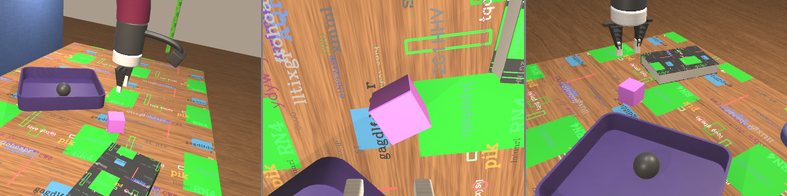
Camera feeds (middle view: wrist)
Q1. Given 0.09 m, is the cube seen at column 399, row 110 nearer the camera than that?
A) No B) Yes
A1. A)

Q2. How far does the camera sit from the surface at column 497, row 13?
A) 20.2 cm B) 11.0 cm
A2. A)

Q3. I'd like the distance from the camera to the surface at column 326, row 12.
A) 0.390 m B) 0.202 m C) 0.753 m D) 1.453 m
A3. B)

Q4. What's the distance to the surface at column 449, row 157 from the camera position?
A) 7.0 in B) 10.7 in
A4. B)

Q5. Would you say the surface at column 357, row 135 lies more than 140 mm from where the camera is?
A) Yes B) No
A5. A)

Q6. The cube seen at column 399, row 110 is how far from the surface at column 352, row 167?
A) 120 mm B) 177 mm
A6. A)

